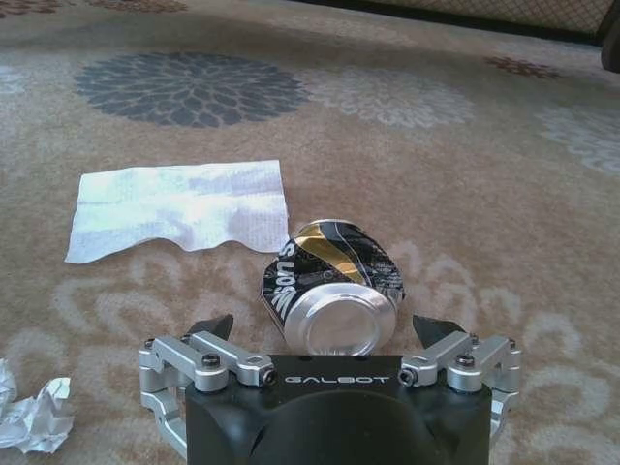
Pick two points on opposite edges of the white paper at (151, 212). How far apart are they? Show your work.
Real span ≈ 18.4 cm
Endpoints: (73, 217), (286, 204)
Span in the image = √((286 - 73)² + (217 - 204)²) = 213 px
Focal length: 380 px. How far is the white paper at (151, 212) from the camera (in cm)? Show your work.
Depth = focal length × real span / span in the image = 380 × 18.4 / 213 = 32.8 cm
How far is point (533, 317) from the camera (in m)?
0.30
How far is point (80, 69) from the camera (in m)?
0.63
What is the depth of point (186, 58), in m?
0.74
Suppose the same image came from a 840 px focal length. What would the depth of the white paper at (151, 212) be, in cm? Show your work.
Depth = focal length × real span / span in the image = 840 × 18.4 / 213 = 72.6 cm
